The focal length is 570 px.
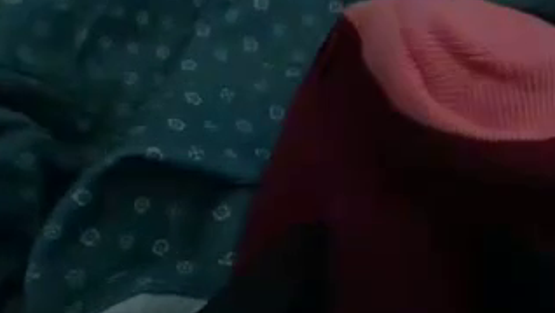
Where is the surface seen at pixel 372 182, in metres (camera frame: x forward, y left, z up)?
(0.095, -0.016, -0.004)

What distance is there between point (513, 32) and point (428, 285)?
44 millimetres

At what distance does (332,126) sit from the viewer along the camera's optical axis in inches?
3.81

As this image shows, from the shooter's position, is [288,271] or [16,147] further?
[16,147]

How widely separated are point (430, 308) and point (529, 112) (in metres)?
0.036

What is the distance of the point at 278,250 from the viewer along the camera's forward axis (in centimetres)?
9.3

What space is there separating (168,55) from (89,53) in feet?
0.059

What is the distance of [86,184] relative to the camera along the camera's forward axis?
0.310 ft

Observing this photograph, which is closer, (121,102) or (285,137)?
(285,137)

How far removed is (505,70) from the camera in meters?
0.085

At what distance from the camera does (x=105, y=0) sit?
0.388 ft

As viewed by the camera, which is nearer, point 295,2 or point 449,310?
point 449,310

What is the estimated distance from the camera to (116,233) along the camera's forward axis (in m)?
0.097

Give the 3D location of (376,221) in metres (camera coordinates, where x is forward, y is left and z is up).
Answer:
(0.094, -0.017, -0.011)

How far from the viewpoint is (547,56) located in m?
0.085

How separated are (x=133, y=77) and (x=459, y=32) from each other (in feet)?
0.226

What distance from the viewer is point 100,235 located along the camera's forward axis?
0.096 meters

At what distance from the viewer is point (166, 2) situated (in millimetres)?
131

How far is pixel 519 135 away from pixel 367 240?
0.099ft

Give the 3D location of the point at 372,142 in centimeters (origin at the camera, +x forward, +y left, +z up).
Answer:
(9.4, -1.6, 0.2)

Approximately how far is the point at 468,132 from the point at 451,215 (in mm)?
16
